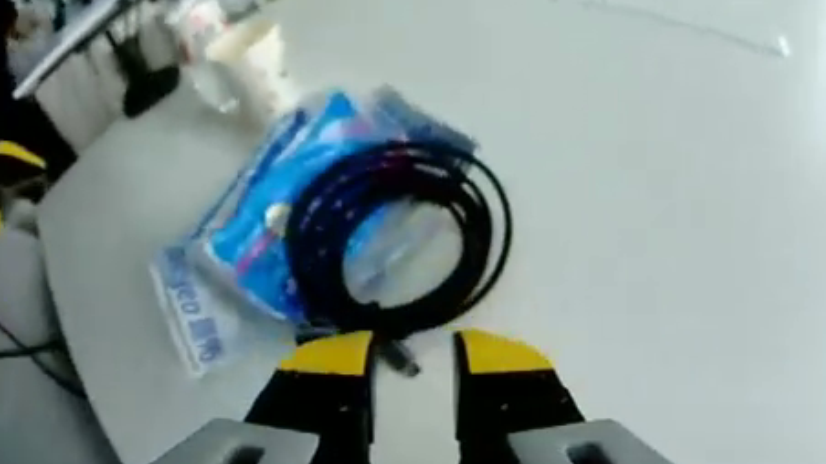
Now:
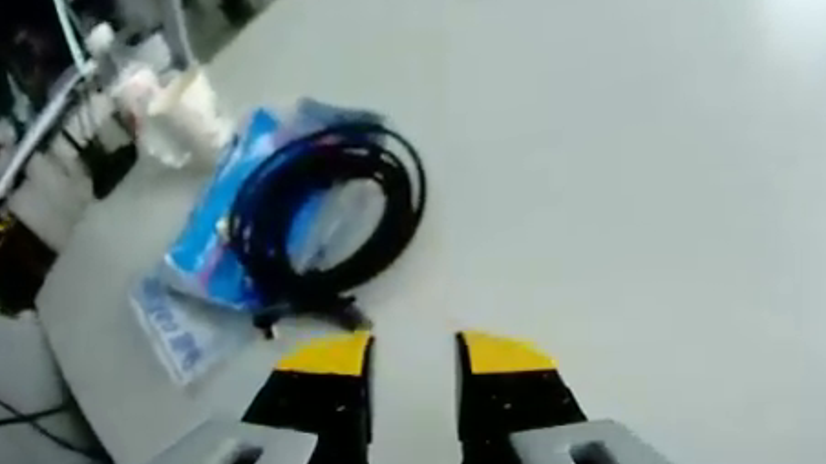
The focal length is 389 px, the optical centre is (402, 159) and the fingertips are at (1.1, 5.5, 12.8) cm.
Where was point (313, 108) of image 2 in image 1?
[398, 107]
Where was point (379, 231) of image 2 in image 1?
[452, 276]
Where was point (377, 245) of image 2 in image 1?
[447, 291]
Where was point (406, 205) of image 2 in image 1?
[483, 253]
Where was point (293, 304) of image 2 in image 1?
[341, 328]
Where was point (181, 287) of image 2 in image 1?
[213, 271]
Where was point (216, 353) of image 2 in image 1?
[240, 350]
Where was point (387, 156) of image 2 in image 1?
[470, 188]
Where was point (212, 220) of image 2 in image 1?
[261, 206]
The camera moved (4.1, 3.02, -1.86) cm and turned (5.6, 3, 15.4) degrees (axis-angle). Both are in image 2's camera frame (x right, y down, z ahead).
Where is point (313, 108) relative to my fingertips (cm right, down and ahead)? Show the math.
Match in image 1: (398, 107)
Lens distortion: small
Without the rotation = (398, 107) rotated by (-5.6, -3, -15.4) degrees = (369, 150)
Parallax in x = 369 - 313 = 56 px
Pixels from centre = 369 - 402 = -33 px
Depth = (focal length * move right - pixels from centre * move ahead) / parallax = (389 * 4.1 - (-33) * (-1.86)) / 56 = (1594.9 - 61.38) / 56 = 1533.52 / 56 = 27.4 cm
Right of the camera ~ -6.4 cm
Down from the camera ~ -3.7 cm
From the fingertips = (right, down, depth) - fingertips = (-6.4, -3.7, 27.4) - (1.1, 5.5, 12.8) = (-7.5, -9.2, 14.6) cm
Is that point where the fingertips would close? no
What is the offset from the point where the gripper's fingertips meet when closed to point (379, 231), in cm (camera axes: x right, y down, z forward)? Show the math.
Match in image 1: (452, 276)
Lens distortion: small
Without the rotation = (452, 276) rotated by (-5.6, -3, -15.4) degrees = (468, 302)
Parallax in x = 468 - 379 = 89 px
Pixels from centre = 468 - 402 = 66 px
Depth = (focal length * move right - pixels from centre * move ahead) / parallax = (389 * 4.1 - 66 * (-1.86)) / 89 = (1594.9 - (-122.76)) / 89 = 1717.66 / 89 = 19.3 cm
Right of the camera = (x - centre x) * depth / focal length = (379 - 402) * 19.3 / 389 = -1.1 cm
Down from the camera = (y - centre y) * depth / focal length = (231 - 159) * 19.3 / 389 = 3.6 cm
From the fingertips = (right, down, depth) - fingertips = (-1.1, 3.6, 19.3) - (1.1, 5.5, 12.8) = (-2.2, -1.9, 6.5) cm
Is that point where the fingertips would close? no
